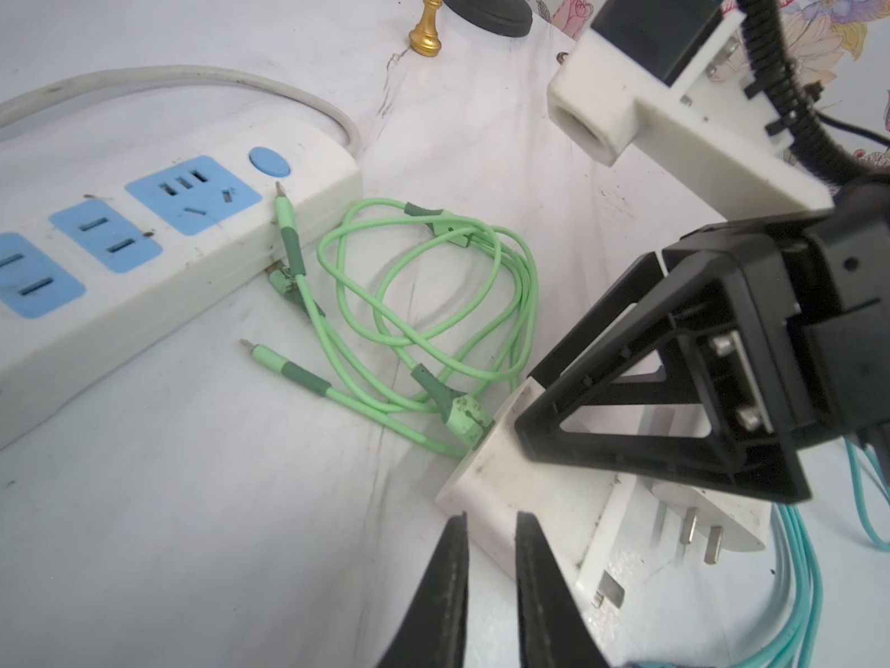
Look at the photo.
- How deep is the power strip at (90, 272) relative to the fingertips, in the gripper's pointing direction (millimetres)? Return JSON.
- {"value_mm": 55}
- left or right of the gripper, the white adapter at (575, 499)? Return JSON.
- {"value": "right"}
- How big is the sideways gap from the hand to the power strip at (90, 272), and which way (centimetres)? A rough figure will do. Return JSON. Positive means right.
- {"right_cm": -13}
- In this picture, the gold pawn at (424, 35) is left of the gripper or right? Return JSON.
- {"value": "left"}
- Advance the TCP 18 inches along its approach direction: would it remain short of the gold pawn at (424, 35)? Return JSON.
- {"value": false}
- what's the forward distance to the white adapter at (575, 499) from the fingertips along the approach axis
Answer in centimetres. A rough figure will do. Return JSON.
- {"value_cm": 3}
